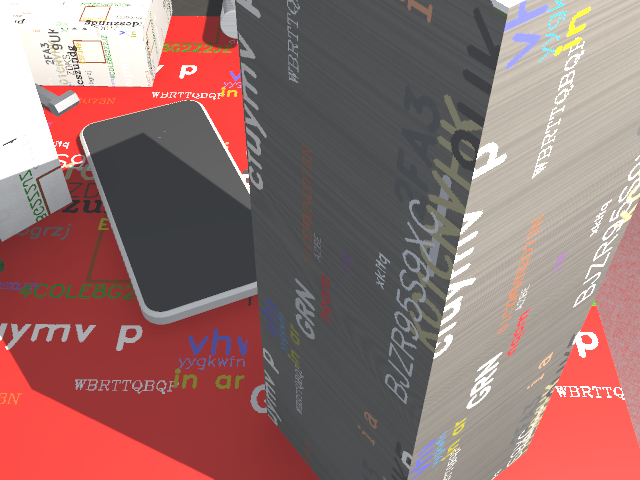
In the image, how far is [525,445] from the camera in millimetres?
285

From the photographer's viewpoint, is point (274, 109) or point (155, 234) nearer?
point (274, 109)

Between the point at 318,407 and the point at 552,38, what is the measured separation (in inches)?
6.35

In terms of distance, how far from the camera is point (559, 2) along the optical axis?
11.3cm

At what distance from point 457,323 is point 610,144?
5.0 centimetres

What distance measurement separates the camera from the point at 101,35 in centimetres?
42.7

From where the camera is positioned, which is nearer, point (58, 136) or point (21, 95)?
point (21, 95)

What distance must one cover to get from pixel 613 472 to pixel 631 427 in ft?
0.075

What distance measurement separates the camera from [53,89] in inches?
17.76

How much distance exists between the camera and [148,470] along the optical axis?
28.7 centimetres

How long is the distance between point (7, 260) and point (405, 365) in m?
0.245

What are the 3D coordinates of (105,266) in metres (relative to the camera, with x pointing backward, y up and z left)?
(-0.357, -0.013, 0.102)

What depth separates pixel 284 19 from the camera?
15.6 centimetres

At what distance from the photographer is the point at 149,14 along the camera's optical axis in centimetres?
44.3

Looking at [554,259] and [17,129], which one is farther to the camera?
[17,129]

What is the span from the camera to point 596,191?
6.72 inches

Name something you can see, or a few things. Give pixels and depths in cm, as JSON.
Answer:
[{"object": "hex key", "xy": [56, 101], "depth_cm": 43.0}]

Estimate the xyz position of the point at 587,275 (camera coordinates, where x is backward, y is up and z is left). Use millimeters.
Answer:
(-205, -10, -73)
